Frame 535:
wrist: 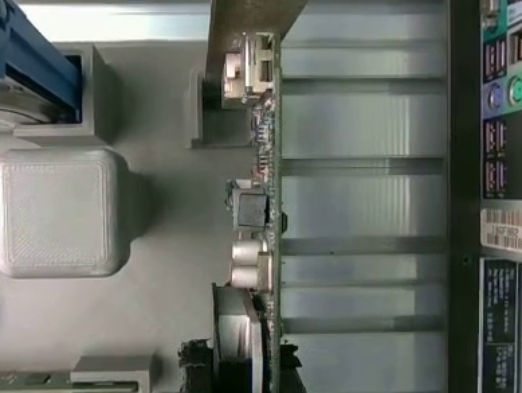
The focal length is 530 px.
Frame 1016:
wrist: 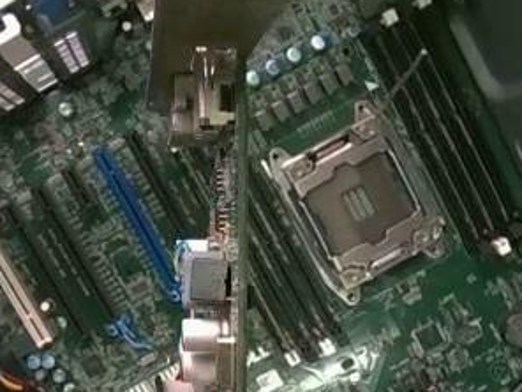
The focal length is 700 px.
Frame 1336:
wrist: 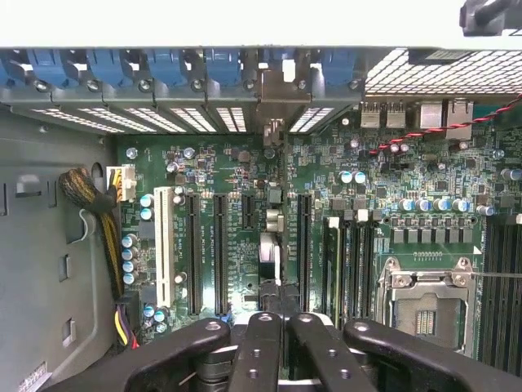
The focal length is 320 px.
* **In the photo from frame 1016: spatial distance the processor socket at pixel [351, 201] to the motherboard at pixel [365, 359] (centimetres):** 9.4
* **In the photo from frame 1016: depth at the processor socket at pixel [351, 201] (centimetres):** 41.6
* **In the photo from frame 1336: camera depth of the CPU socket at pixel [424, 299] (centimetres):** 24.2
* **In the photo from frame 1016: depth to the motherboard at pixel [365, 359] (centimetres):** 42.1
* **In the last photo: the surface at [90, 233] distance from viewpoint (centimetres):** 19.5
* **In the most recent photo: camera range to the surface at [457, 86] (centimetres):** 18.0
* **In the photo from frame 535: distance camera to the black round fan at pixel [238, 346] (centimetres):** 13.2
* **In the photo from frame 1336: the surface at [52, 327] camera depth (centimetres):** 16.9
